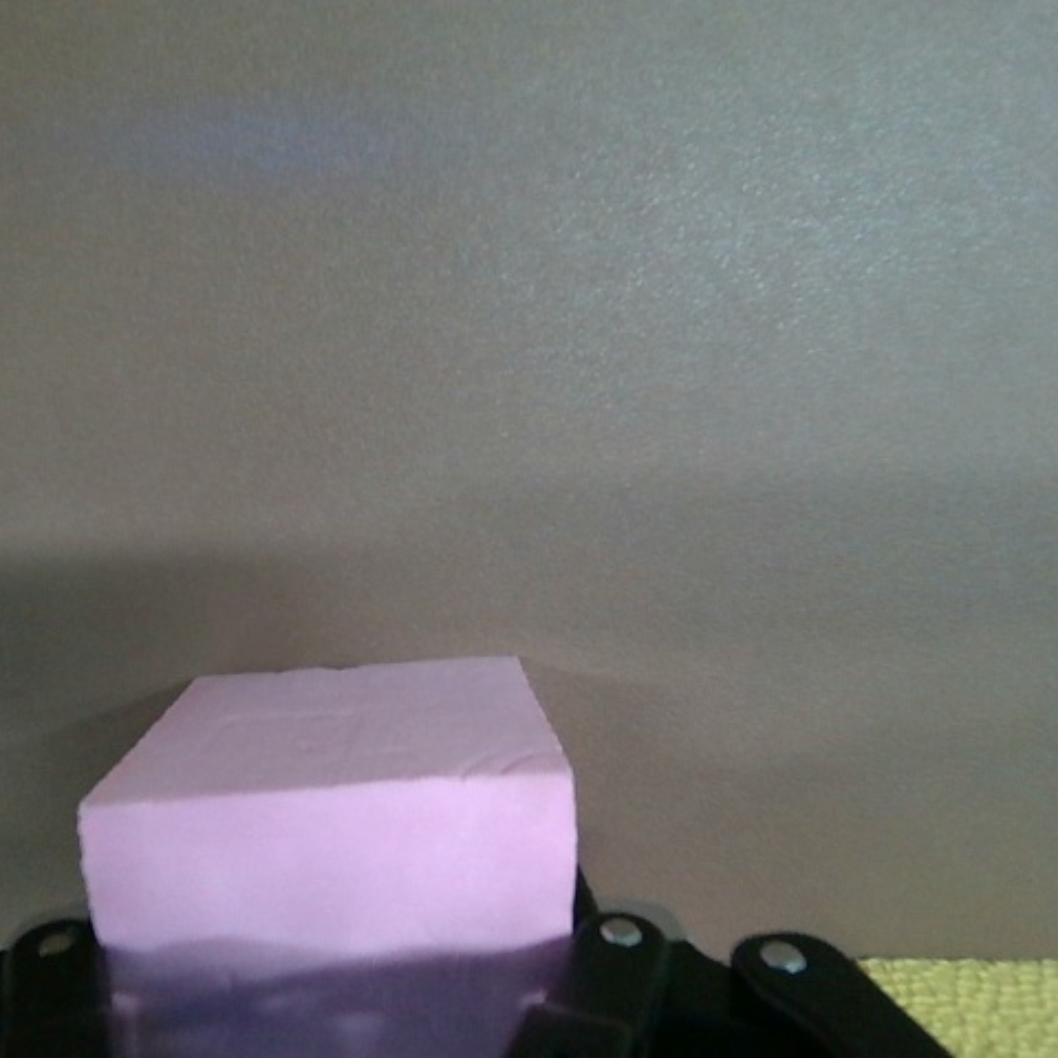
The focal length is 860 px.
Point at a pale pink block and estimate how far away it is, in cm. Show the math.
Position in the image: (316, 816)
Edges: (80, 836), (575, 801)
Size in pixels = √((575 − 80)² + (836 − 801)²) = 496 px
True size ≈ 5.9 cm
Distance = focal length × true size / size in pixels = 860 × 5.9 / 496 = 10.2 cm
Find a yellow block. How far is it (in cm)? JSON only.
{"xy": [1045, 1008], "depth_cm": 16.7}
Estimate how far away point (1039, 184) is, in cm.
15.4
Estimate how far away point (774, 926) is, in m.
0.172
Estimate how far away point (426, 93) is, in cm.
15.1
